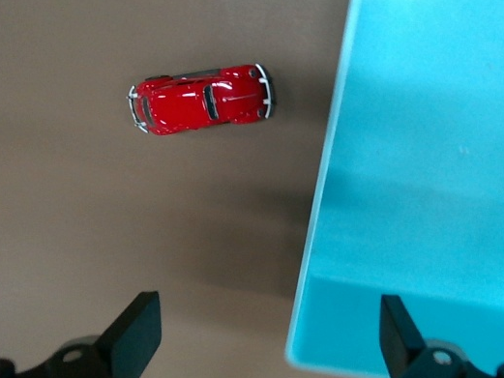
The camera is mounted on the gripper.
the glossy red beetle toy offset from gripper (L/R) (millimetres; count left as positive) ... 69
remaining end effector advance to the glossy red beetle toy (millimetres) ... 126
